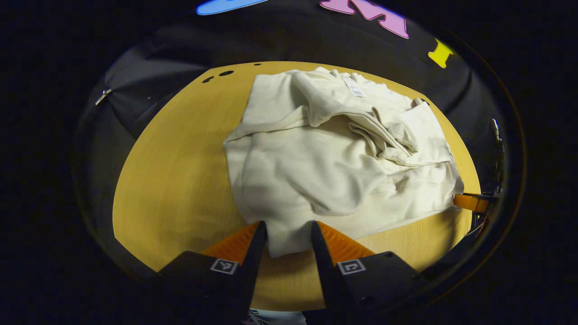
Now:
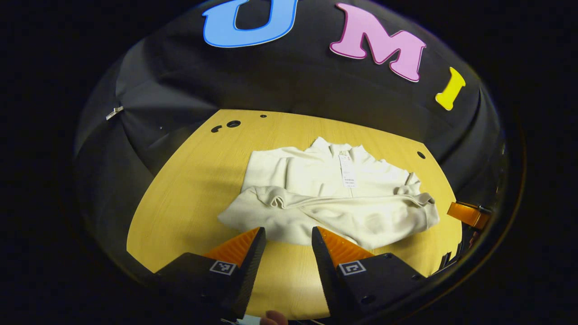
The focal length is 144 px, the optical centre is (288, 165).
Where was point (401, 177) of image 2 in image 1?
[406, 101]
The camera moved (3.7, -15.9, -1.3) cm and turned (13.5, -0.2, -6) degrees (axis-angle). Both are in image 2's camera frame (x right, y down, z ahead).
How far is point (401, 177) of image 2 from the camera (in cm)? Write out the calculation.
Same point in image 1: (406, 101)
Lens distortion: too large to triangulate
Estimated depth ≈ 35.3 cm
